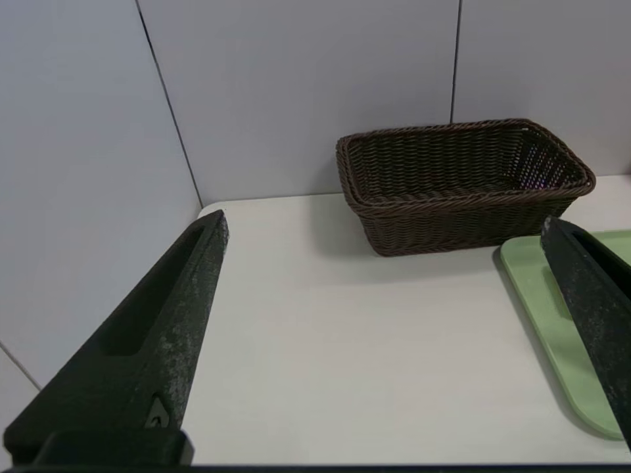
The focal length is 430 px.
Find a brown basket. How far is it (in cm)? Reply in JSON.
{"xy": [455, 186], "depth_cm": 65.6}
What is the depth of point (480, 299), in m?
0.482
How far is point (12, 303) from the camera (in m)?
0.300
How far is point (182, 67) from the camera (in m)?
0.566
